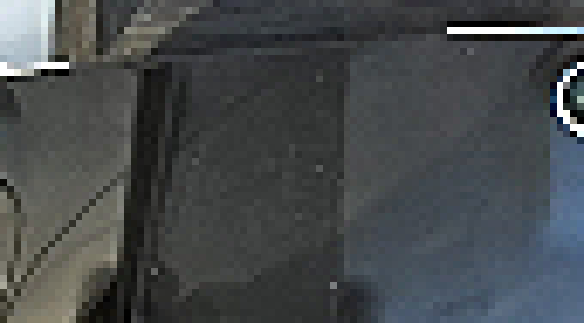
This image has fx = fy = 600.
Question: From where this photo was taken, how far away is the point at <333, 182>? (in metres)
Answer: approximately 0.49 metres

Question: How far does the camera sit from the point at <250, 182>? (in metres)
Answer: approximately 0.52 metres

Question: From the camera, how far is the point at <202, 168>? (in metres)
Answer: approximately 0.54 metres

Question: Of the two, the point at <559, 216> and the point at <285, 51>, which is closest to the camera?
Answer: the point at <559, 216>

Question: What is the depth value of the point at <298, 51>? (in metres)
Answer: approximately 0.53 metres

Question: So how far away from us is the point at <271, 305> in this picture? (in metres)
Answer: approximately 0.48 metres

